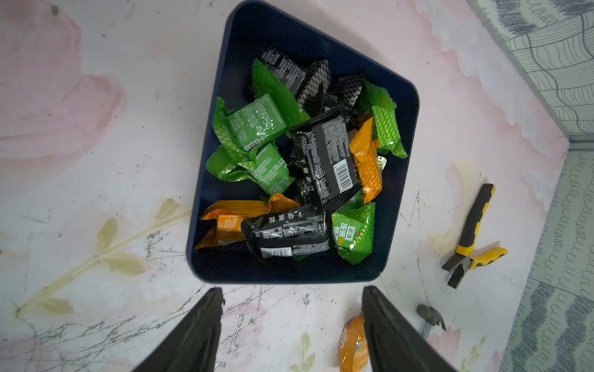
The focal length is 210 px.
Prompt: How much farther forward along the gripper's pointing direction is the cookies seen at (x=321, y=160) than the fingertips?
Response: ~3.7 in

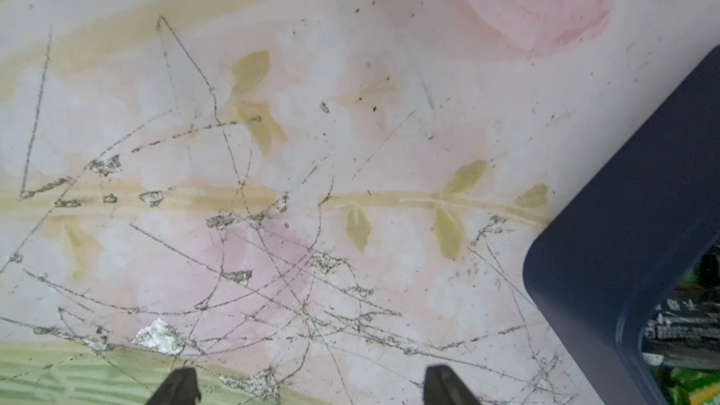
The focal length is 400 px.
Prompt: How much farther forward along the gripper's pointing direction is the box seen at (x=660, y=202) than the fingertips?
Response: ~3.8 in

